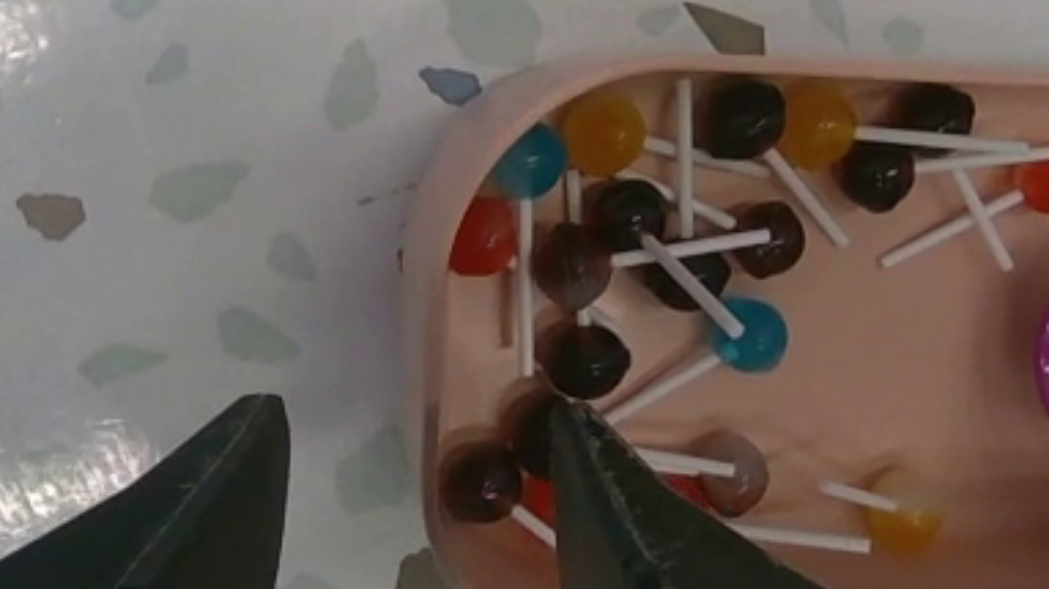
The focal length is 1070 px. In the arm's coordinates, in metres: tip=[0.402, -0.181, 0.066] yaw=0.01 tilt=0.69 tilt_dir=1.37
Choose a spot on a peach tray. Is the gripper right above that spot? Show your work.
Peach tray: pixel (905, 368)
Going straight down, the gripper lands at: (380, 326)
Gap right in the picture ≈ 0.109 m
Gap up in the picture ≈ -0.013 m
Picture right, in the arm's axes = (cos(yaw), sin(yaw)) = (cos(0.01), sin(0.01)) = (1.000, 0.010)
Picture up, in the arm's axes = (-sin(yaw), cos(yaw)) = (-0.010, 1.000)
Move = gap right × picture right + gap up × picture up = 0.109 × (1.000, 0.010) + (-0.013) × (-0.010, 1.000) = (0.109, -0.012) m
Goal = tip + move = (0.402, -0.181) + (0.109, -0.012) = (0.511, -0.193) m
Length of the move = √(0.109² + (-0.012)²) = 0.110 m
Lined up (within 0.02 m)? 0.110 ≥ 0.02, so no
